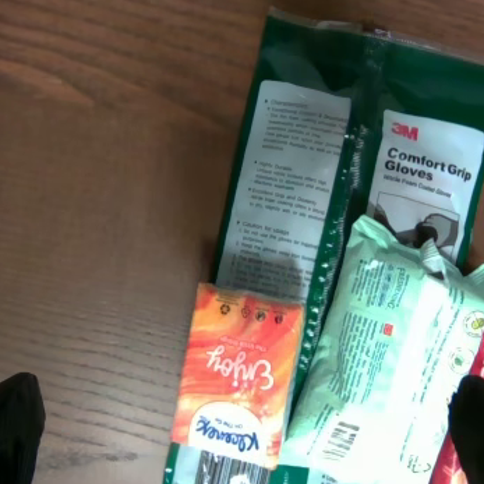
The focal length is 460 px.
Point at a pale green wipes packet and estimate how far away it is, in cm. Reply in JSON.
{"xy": [412, 308], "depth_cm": 21.4}
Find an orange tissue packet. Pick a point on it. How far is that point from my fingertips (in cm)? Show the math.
Where the fingertips would meet: at (239, 401), depth ≈ 9.5 cm
Orange tissue packet: at (244, 339), depth ≈ 20.4 cm
Ahead = object depth − fingertip depth = 20.4 − 9.5 = 10.9 cm
Right of the fingertips ≈ 0.1 cm
Down from the fingertips ≈ 1.1 cm
Distance = √(ahead² + right² + down²) = √(10.9² + 0.1² + 1.1²) = 11.0 cm
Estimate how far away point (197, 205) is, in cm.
25.0
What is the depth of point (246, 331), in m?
0.204
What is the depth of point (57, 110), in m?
0.249
